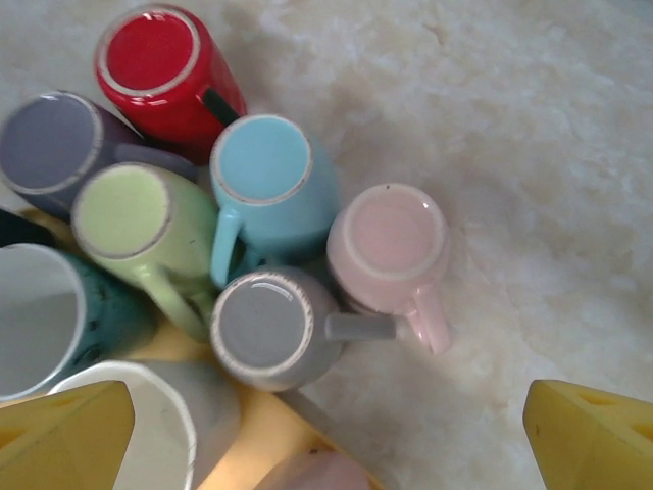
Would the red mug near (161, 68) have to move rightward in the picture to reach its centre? yes
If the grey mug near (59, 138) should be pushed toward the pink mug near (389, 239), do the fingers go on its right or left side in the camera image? left
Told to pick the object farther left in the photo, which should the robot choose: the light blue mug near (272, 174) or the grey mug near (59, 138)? the grey mug
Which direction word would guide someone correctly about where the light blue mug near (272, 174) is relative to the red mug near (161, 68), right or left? right
